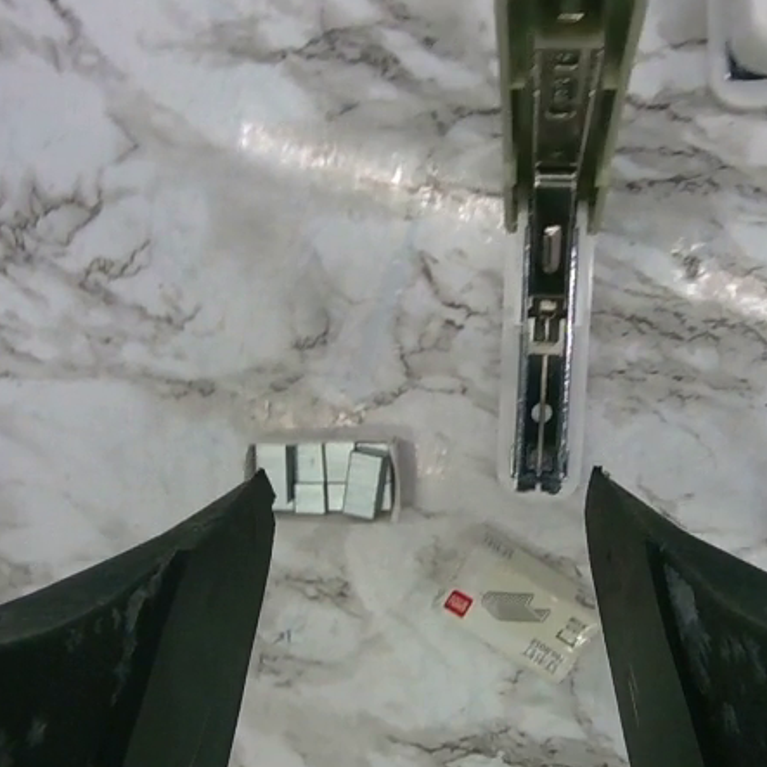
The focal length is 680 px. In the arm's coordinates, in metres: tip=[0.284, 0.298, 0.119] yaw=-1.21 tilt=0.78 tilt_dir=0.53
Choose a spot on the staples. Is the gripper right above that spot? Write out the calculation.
Staples: pixel (328, 478)
Where the gripper would land: (486, 430)
Error right in the image ~ -0.059 m
Error up in the image ~ -0.018 m
Image right, in the arm's axes = (cos(yaw), sin(yaw)) = (cos(-1.21), sin(-1.21)) = (0.353, -0.936)
Image up, in the arm's axes = (-sin(yaw), cos(yaw)) = (0.936, 0.353)
Move = error right * image right + error up * image up = -0.059 * (0.353, -0.936) + (-0.018) * (0.936, 0.353) = (-0.038, 0.049) m
New position = tip + move = (0.284, 0.298) + (-0.038, 0.049) = (0.246, 0.347) m
Distance to move = sqrt((-0.038)**2 + 0.049**2) = 0.062 m
Lined up (within 0.02 m)? 0.062 >= 0.02, so no
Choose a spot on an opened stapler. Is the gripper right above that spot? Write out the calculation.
Opened stapler: pixel (553, 246)
Where the gripper would land: (486, 430)
Error right in the image ~ 0.025 m
Error up in the image ~ 0.060 m
Image right, in the arm's axes = (cos(yaw), sin(yaw)) = (cos(-1.21), sin(-1.21)) = (0.353, -0.936)
Image up, in the arm's axes = (-sin(yaw), cos(yaw)) = (0.936, 0.353)
Move = error right * image right + error up * image up = 0.025 * (0.353, -0.936) + 0.060 * (0.936, 0.353) = (0.065, -0.002) m
New position = tip + move = (0.284, 0.298) + (0.065, -0.002) = (0.349, 0.296) m
Distance to move = sqrt(0.065**2 + (-0.002)**2) = 0.065 m
Lined up (within 0.02 m)? 0.065 >= 0.02, so no
